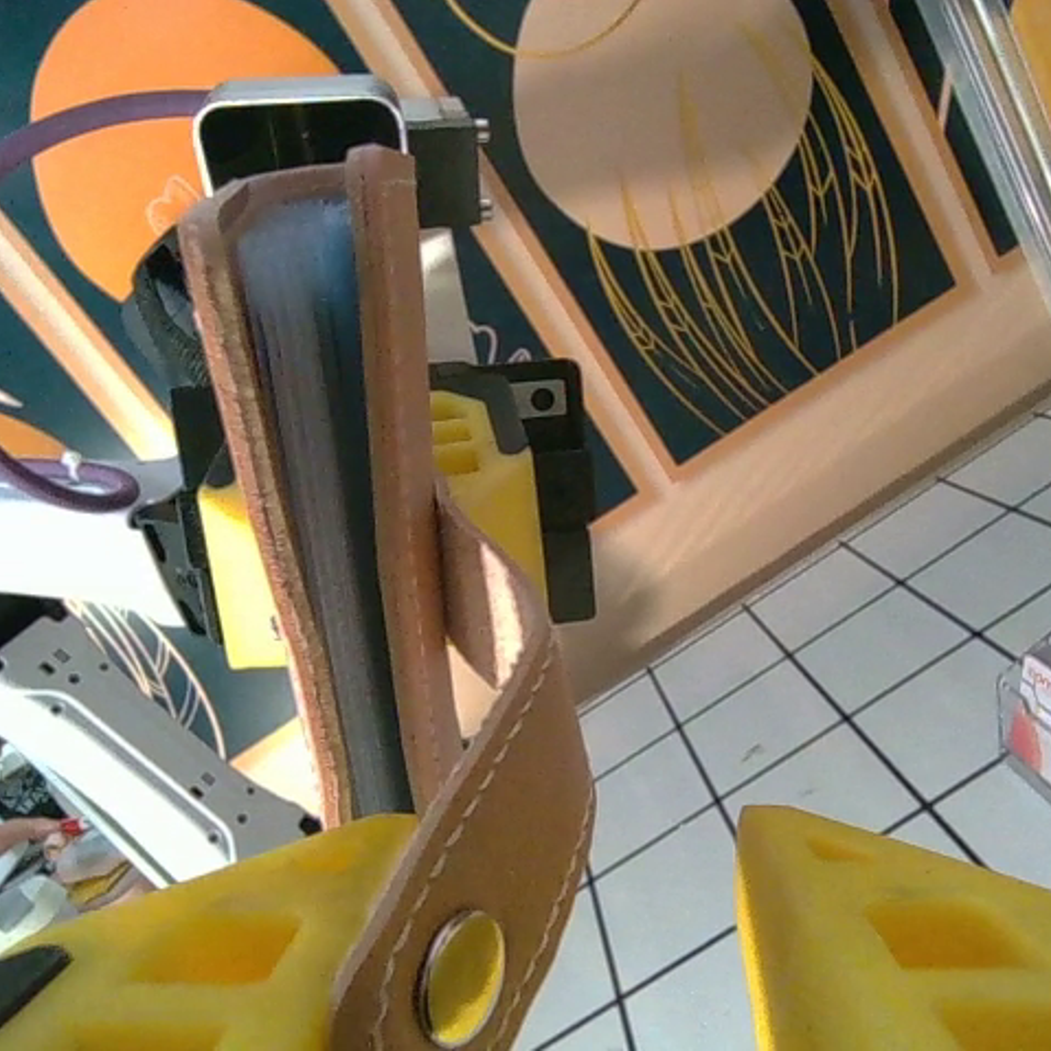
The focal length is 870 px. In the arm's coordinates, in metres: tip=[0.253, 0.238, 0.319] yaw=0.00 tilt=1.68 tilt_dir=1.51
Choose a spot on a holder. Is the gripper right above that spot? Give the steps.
Holder: pixel (306, 437)
Where the gripper would land: (575, 853)
Error right in the picture ≈ -0.003 m
Error up in the picture ≈ 0.012 m
Picture right, in the arm's axes = (cos(yaw), sin(yaw)) = (cos(0.00), sin(0.00)) = (1.000, 0.000)
Picture up, in the arm's axes = (-sin(yaw), cos(yaw)) = (0.000, 1.000)
Move = error right × picture right + error up × picture up = -0.003 × (1.000, 0.000) + 0.012 × (0.000, 1.000) = (-0.003, 0.012) m
Target = tip + move = (0.253, 0.238) + (-0.003, 0.012) = (0.250, 0.250) m
Distance to move = √((-0.003)² + 0.012²) = 0.012 m
Lined up (within 0.02 m)? 0.012 < 0.02, so yes
